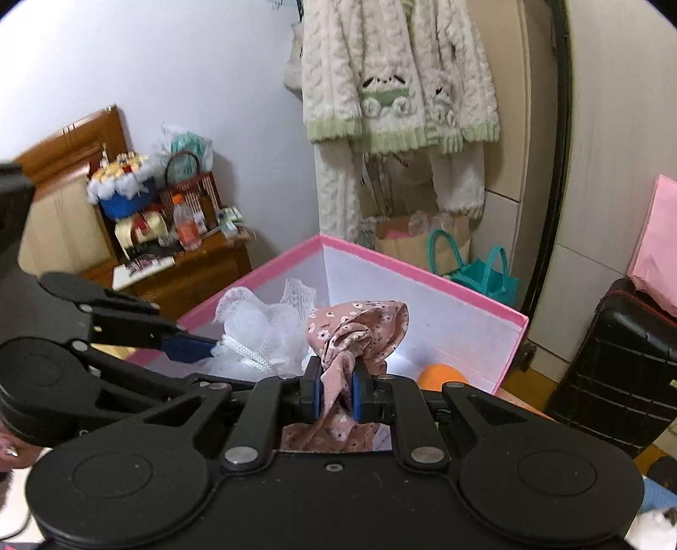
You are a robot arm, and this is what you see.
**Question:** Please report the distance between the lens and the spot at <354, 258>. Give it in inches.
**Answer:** 11.2 in

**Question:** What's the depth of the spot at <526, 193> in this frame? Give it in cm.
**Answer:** 83.3 cm

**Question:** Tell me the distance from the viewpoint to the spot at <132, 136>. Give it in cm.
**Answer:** 87.5 cm

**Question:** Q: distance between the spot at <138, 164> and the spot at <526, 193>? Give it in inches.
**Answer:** 48.6 in

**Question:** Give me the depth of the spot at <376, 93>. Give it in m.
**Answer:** 0.608 m

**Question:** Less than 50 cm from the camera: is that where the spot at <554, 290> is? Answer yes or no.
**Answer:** no

